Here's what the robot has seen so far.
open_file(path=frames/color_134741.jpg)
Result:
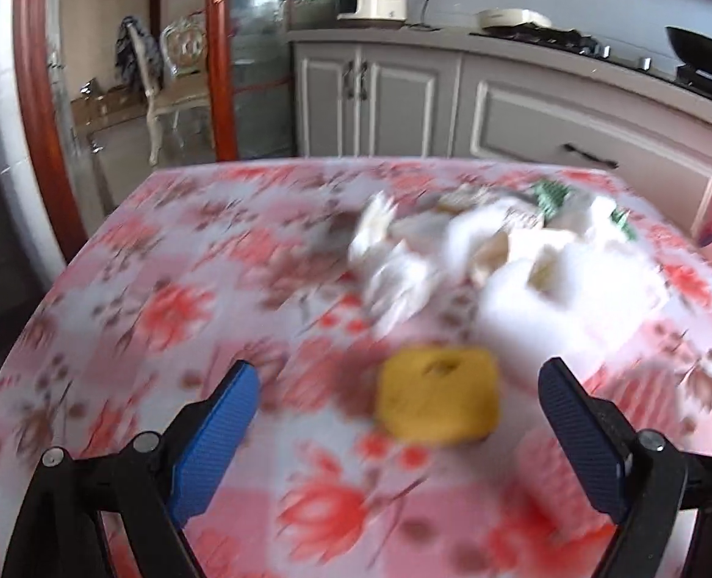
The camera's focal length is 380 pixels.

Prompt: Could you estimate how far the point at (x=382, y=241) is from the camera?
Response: around 30.0 cm

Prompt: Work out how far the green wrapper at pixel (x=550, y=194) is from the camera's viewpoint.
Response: around 40.9 cm

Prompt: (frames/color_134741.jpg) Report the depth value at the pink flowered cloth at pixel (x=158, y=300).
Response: around 30.2 cm

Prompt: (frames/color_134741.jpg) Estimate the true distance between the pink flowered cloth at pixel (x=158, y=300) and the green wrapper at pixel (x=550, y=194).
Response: around 44.5 cm

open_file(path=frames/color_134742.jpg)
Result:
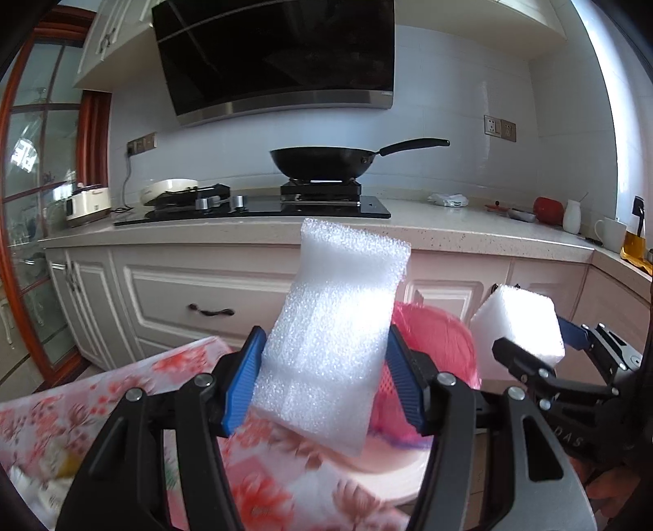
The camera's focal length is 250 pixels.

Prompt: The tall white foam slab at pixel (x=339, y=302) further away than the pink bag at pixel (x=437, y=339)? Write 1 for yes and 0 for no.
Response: 0

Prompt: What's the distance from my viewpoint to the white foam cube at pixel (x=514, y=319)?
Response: around 14.2 cm

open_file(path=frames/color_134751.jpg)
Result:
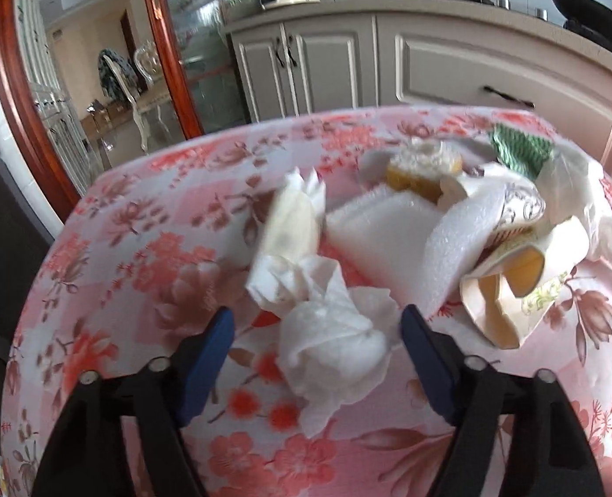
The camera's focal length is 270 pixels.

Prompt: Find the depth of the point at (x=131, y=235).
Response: around 22.7 cm

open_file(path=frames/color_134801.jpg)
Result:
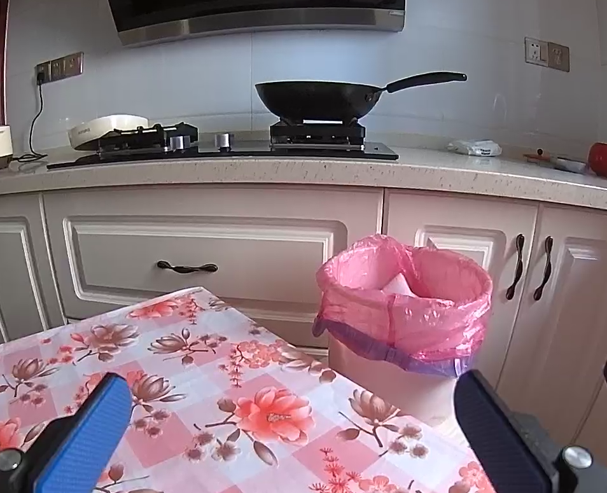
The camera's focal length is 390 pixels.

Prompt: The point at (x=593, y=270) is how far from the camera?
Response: around 64.6 cm

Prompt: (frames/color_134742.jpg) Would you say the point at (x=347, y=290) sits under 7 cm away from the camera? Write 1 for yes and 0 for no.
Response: 0

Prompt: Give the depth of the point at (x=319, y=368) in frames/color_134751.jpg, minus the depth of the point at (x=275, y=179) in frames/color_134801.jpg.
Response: -55.7 cm

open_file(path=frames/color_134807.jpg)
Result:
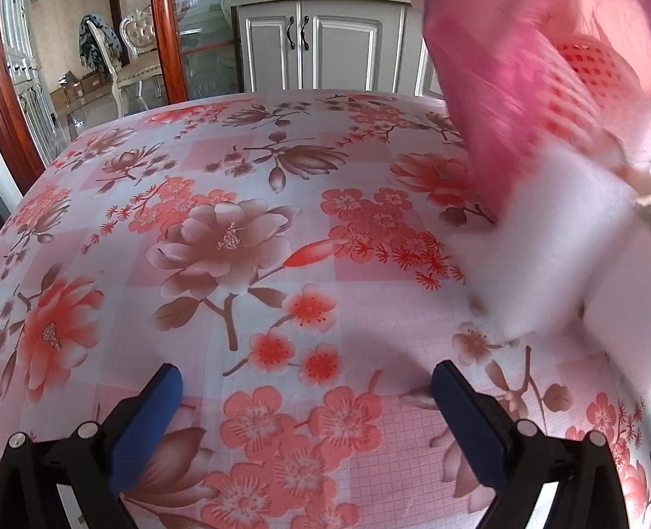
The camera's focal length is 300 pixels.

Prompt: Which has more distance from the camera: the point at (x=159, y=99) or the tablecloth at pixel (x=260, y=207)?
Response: the point at (x=159, y=99)

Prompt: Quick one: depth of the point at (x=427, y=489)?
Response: around 8.4 cm

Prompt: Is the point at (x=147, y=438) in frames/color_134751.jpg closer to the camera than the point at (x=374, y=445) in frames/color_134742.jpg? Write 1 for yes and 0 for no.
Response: 1

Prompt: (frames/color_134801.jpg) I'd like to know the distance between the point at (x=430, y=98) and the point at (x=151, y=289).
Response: around 96.6 cm

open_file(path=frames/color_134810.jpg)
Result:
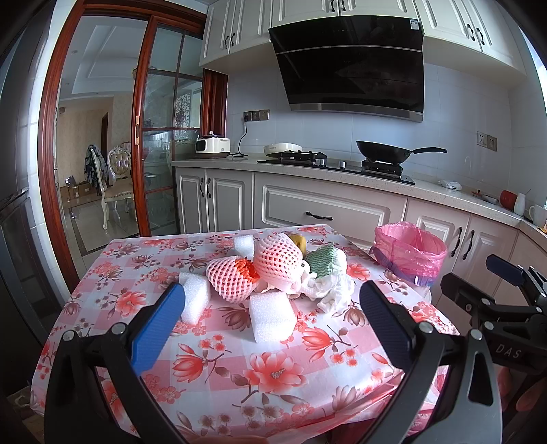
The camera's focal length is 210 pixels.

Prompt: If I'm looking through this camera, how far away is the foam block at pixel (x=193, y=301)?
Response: around 31.7 cm

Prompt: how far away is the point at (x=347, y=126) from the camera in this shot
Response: around 124.3 cm

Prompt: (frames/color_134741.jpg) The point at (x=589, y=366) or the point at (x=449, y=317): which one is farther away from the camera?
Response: the point at (x=449, y=317)

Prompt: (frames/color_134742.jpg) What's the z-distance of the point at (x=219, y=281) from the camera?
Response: around 52.4 cm

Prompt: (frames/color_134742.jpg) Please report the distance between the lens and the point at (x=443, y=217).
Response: around 54.6 cm

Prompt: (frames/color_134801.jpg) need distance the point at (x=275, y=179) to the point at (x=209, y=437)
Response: around 44.3 cm

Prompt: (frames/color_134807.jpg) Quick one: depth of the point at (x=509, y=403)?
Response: around 10.5 cm

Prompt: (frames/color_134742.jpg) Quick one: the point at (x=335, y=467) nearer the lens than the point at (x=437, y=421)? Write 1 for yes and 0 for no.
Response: 0

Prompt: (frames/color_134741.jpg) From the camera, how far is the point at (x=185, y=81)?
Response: around 262.9 cm

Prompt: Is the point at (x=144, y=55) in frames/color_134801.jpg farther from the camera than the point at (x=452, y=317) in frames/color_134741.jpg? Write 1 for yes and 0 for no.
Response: 1

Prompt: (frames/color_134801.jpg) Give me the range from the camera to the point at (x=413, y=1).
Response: around 102.9 cm

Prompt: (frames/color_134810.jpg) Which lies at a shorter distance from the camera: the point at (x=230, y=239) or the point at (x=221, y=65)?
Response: the point at (x=230, y=239)

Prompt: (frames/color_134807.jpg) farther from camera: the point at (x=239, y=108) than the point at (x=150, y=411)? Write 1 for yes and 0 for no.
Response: 1

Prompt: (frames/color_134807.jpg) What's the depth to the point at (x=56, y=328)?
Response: around 11.6 cm

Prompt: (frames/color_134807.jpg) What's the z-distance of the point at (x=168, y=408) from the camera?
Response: around 9.1 cm

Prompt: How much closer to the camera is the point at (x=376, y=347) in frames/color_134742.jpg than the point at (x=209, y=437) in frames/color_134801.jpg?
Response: 20.7 cm

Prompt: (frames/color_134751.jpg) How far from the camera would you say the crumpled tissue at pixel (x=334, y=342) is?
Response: around 9.4 cm

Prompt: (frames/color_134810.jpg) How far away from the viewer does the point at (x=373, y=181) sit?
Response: around 73.7 cm

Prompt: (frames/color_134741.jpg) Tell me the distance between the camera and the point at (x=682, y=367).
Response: around 21.9 cm

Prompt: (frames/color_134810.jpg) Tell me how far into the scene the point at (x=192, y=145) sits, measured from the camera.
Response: around 174.6 cm

